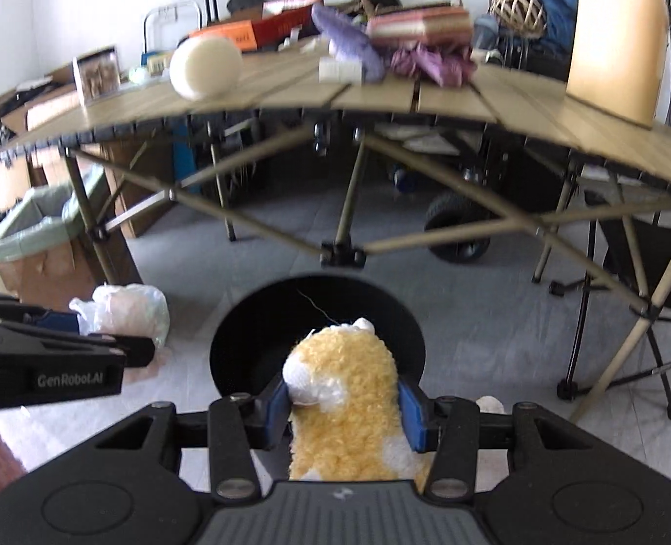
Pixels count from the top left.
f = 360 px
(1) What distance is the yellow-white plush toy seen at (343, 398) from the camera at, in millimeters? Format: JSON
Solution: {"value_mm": 124}
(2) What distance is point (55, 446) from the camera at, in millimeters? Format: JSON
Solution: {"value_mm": 498}
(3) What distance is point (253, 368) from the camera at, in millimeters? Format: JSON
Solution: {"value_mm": 443}
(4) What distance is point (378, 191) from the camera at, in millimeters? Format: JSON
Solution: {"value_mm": 1210}
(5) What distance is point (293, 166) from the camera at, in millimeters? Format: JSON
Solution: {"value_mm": 1401}
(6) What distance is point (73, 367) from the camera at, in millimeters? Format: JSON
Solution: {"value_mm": 106}
